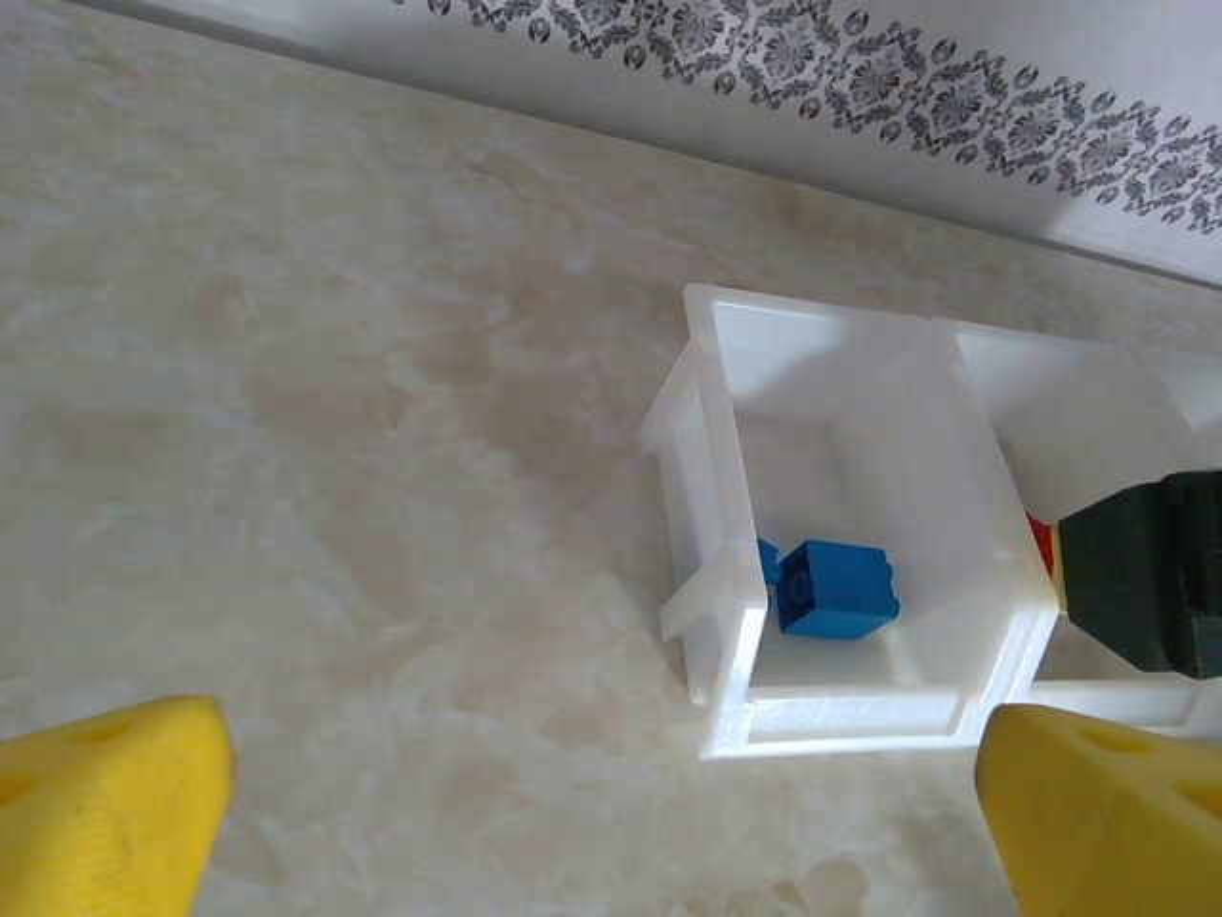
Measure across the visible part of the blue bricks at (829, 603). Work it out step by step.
Real size ≈ 4.4 cm
Endpoints: (829, 541), (829, 639)
Size in pixels = 639 - 541 = 98 px
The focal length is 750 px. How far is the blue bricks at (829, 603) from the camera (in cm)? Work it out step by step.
Distance = focal length × real size / size in pixels = 750 × 4.4 / 98 = 33.7 cm
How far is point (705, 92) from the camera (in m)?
0.476
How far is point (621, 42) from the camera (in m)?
0.451
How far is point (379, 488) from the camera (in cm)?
31.6
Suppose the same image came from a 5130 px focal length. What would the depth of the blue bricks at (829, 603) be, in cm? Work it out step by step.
Distance = focal length × real size / size in pixels = 5130 × 4.4 / 98 = 230.3 cm
